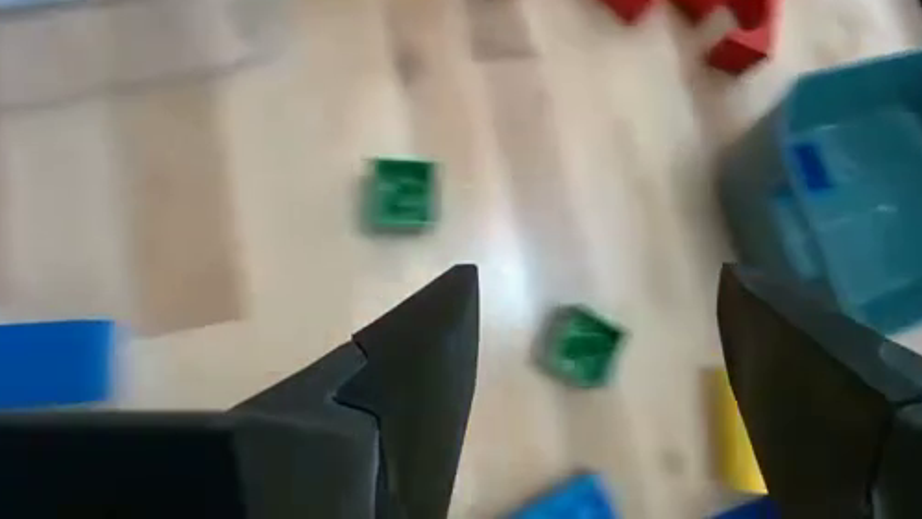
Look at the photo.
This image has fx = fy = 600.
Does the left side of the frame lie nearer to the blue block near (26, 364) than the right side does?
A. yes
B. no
A
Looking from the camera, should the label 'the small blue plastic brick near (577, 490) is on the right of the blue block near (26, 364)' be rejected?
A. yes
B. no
B
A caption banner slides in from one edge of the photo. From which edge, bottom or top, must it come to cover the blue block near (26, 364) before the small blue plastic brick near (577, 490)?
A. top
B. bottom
A
